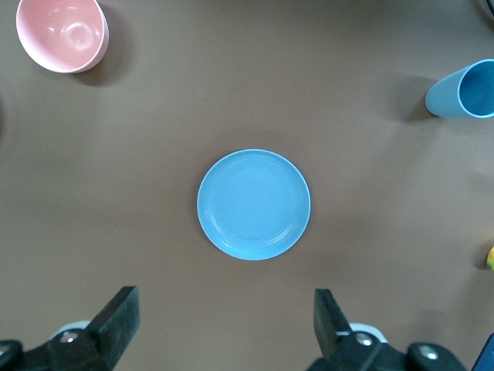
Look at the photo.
[request] If this photo were rotated a quarter turn anticlockwise, which part would the small pink bowl located at (62,34) end up in, bottom or top?
[reply] Bottom.
[request] If a marble started at the small pink bowl located at (62,34) and rolled straight toward the left edge of the photo, would it cross the photo's centre line?
[reply] No.
